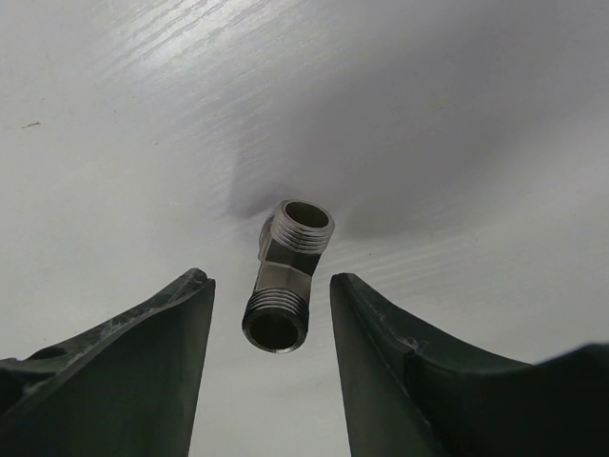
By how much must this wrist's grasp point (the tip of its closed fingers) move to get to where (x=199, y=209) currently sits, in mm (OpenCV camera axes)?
(-31, -25, 17)

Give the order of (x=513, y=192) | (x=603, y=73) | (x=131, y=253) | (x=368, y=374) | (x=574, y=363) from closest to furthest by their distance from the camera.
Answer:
(x=574, y=363), (x=368, y=374), (x=603, y=73), (x=513, y=192), (x=131, y=253)

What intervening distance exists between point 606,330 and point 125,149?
0.21 metres

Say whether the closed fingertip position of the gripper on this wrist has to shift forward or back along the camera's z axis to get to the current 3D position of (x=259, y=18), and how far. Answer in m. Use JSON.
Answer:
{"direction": "back", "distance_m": 0.021}

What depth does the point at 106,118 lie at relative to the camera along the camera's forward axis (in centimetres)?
14.9

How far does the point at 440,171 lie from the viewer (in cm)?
14.8

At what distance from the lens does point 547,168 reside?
0.14m

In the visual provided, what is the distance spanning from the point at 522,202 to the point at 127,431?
144mm

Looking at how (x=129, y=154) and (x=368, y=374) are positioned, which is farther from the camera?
(x=129, y=154)

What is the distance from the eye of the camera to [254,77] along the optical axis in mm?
137

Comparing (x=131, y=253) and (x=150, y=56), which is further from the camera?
(x=131, y=253)

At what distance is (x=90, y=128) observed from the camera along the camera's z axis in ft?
0.50

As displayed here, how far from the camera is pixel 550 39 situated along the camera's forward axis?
124 millimetres

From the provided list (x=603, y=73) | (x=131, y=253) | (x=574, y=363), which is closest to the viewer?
(x=574, y=363)

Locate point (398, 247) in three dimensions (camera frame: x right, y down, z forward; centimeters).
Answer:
(3.7, 0.7, 16.6)

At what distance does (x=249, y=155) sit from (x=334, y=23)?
0.174 feet

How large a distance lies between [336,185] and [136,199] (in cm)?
8.3

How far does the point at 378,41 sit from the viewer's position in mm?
128

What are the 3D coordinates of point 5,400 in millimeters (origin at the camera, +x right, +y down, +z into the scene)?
(-32, 18, 41)

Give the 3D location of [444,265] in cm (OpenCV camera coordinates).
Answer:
(5.6, 1.5, 16.9)

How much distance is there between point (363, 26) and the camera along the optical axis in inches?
4.97

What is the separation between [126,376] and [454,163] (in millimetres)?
124

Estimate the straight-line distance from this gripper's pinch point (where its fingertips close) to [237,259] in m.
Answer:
0.03

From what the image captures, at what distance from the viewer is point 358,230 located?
16.4 centimetres

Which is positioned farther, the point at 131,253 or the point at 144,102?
the point at 131,253

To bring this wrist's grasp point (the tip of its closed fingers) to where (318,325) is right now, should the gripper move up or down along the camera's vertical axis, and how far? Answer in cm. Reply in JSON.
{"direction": "down", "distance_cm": 2.8}
